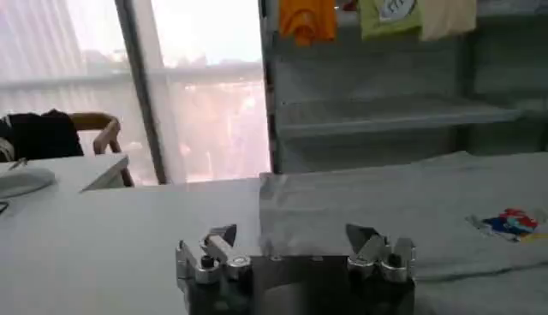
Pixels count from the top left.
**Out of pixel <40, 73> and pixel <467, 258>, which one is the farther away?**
Pixel <40, 73> is the more distant one.

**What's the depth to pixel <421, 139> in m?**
About 1.41 metres.

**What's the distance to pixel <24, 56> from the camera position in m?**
About 1.53 metres.

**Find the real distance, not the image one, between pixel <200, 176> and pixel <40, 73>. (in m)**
approx 1.04 metres

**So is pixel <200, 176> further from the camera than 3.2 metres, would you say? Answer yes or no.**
No

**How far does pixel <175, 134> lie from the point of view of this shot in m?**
Pixel <175, 134> sits about 1.66 metres away.

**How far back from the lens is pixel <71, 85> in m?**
Pixel <71, 85> sits about 1.58 metres away.

